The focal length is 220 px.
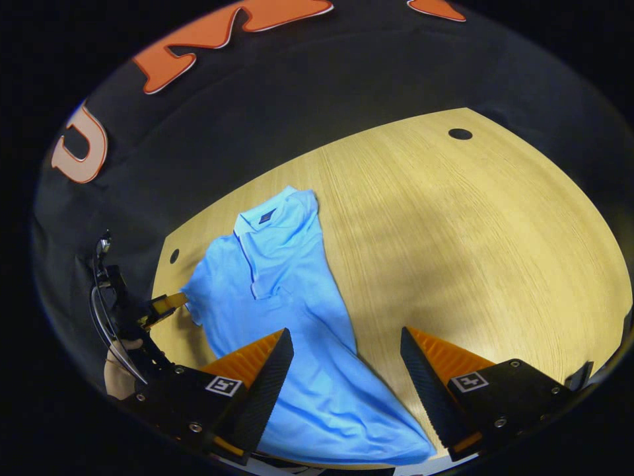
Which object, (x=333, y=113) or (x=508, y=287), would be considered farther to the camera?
(x=333, y=113)

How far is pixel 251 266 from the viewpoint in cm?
35.2

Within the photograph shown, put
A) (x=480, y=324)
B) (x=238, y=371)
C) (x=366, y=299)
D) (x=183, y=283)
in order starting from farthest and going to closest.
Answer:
(x=183, y=283)
(x=366, y=299)
(x=480, y=324)
(x=238, y=371)

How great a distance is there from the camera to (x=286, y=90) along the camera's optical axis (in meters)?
0.317

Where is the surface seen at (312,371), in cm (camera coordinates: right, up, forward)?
(-1.2, -19.0, 21.9)

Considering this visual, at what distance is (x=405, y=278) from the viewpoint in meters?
0.244

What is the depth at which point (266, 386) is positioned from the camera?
0.268 feet

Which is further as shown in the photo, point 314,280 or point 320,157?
point 320,157

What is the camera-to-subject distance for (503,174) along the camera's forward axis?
0.804 feet

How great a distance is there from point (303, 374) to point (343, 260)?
19.0 cm

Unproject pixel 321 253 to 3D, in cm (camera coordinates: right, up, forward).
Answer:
(0.7, -2.7, 31.7)

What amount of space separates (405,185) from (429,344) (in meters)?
0.300

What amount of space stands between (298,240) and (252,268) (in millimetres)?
97

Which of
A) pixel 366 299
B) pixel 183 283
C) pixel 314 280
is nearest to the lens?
pixel 366 299

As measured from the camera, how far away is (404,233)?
11.01 inches

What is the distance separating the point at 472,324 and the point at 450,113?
57.9 cm

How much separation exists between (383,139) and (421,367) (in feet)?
1.627

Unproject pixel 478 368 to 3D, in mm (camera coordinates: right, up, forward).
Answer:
(78, -74, 62)

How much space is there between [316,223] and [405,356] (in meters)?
0.276

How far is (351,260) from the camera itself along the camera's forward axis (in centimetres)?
29.2

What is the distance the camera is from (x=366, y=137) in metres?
0.460

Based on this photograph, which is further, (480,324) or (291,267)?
(291,267)

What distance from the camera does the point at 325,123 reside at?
424 millimetres
